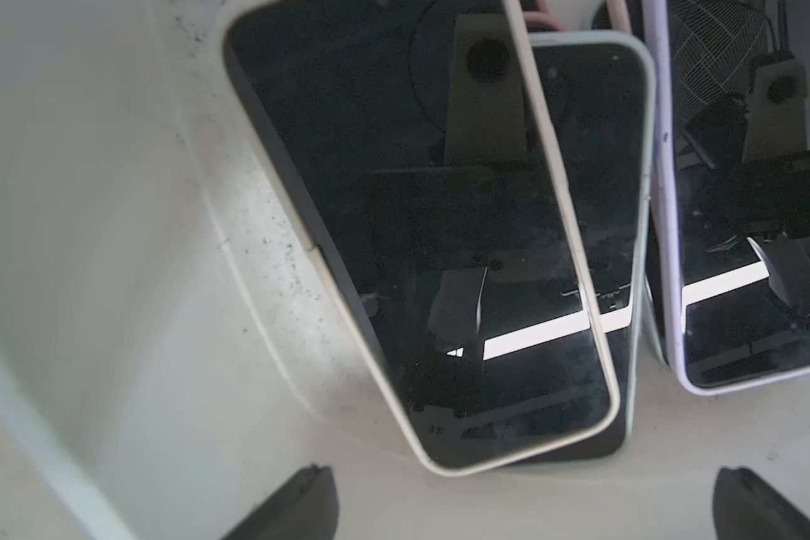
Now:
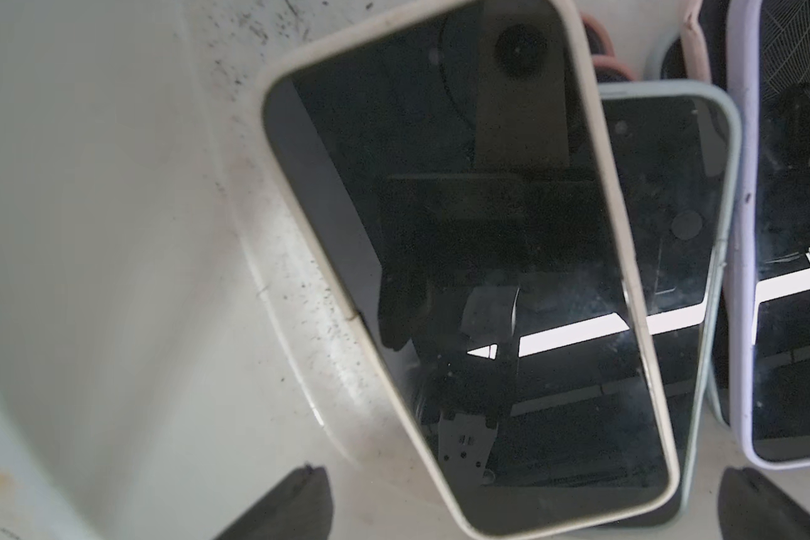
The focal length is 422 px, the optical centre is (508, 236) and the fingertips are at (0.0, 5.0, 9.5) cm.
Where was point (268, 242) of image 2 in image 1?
[228, 197]
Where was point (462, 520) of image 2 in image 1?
[423, 456]
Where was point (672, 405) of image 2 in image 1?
[611, 338]
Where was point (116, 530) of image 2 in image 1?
[100, 465]
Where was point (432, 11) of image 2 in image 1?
out of view
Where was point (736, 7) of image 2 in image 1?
out of view
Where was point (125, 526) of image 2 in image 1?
[109, 461]
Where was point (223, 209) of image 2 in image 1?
[185, 160]
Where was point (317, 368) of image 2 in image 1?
[279, 323]
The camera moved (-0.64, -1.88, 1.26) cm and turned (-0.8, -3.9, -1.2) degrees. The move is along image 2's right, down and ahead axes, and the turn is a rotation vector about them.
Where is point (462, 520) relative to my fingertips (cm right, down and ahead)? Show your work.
Match in image 1: (423, 456)
Lens distortion: small
Corrected for the turn = (423, 456) rotated by (0.8, 3.9, 1.2) degrees = (449, 445)
Shift in y = 445 - 520 = -75 px
Pixels from centre = 445 - 236 = 209 px
Depth = (focal length * move down - pixels from centre * move ahead) / shift = (422 * (-1.88) - 209 * 1.26) / (-75) = (-793.36 - 263.34) / (-75) = -1056.7 / (-75) = 14.1 cm
Right of the camera: about -1.6 cm
Down from the camera: about 8.9 cm
From the fingertips = (right, down, depth) - fingertips = (-1.6, 8.9, 14.1) - (0.0, 5.0, 9.5) = (-1.6, 3.9, 4.6) cm
Would the fingertips close on that exact spot? no
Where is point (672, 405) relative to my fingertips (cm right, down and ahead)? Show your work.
Match in image 1: (611, 338)
Lens distortion: small
Corrected for the turn = (611, 338) rotated by (0.8, 3.9, 1.2) degrees = (639, 336)
Shift in y = 336 - 405 = -69 px
Pixels from centre = 336 - 236 = 100 px
Depth = (focal length * move down - pixels from centre * move ahead) / shift = (422 * (-1.88) - 100 * 1.26) / (-69) = (-793.36 - 126) / (-69) = -919.36 / (-69) = 13.3 cm
Right of the camera: about 5.1 cm
Down from the camera: about 5.0 cm
From the fingertips = (right, down, depth) - fingertips = (5.1, 5.0, 13.3) - (0.0, 5.0, 9.5) = (5.1, 0.0, 3.8) cm
Would the fingertips close on that exact spot? no
